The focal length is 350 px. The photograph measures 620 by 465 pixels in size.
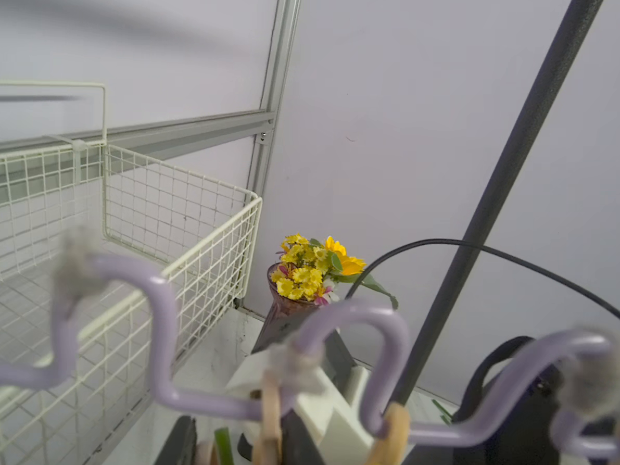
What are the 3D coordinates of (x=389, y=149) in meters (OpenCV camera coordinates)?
(0.131, -0.137, 0.656)

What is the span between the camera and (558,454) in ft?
0.546

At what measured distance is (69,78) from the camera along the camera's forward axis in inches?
9.73

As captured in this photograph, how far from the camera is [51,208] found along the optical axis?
0.255 m

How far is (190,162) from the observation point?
47.2 centimetres

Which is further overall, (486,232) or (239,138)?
(239,138)

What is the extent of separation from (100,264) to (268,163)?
0.667m

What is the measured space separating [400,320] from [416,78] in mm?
608

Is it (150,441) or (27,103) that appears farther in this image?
(150,441)

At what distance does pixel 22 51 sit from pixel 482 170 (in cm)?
63.1

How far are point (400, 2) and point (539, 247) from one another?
429mm

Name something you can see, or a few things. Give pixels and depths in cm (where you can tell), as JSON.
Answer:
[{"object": "white wire basket", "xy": [183, 230]}, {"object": "peach clothespin", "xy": [270, 447], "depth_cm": 8.4}]

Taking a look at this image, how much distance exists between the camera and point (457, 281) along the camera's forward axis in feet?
1.111

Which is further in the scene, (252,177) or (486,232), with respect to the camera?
(252,177)

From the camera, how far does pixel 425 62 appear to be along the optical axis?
1.989 ft

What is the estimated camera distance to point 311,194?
28.12 inches

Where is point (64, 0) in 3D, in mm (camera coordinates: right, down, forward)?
(-178, -159, 227)

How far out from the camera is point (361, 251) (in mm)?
724
